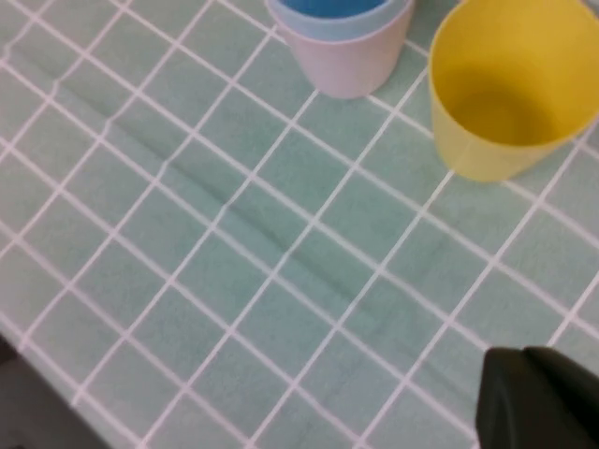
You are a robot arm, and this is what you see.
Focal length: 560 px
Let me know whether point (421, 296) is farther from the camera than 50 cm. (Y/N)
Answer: N.
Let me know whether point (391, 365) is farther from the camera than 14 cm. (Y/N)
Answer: Y.
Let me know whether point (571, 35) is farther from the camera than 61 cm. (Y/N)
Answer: N.
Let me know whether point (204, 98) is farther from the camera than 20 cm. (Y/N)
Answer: Y.
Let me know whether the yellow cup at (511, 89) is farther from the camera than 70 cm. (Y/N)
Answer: N.
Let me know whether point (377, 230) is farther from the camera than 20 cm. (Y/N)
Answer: Y.
